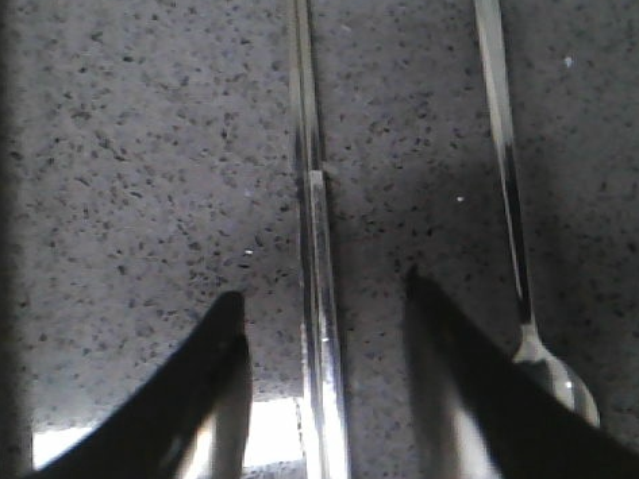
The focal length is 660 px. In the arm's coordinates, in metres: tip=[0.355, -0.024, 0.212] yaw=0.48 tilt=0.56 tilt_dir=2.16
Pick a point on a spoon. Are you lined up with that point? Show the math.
Spoon: pixel (532, 358)
Going straight down, the gripper lands at: (349, 311)
Gap right in the picture ≈ 0.057 m
Gap up in the picture ≈ -0.015 m
Picture right, in the arm's axes = (cos(yaw), sin(yaw)) = (cos(0.48), sin(0.48)) = (0.887, 0.462)
Picture up, in the arm's axes = (-sin(yaw), cos(yaw)) = (-0.462, 0.887)
Move = gap right × picture right + gap up × picture up = 0.057 × (0.887, 0.462) + (-0.015) × (-0.462, 0.887) = (0.057, 0.013) m
Goal = tip + move = (0.355, -0.024) + (0.057, 0.013) = (0.412, -0.011) m
Distance to move = √(0.057² + 0.013²) = 0.058 m
Lined up (within 0.02 m)? 0.058 ≥ 0.02, so no
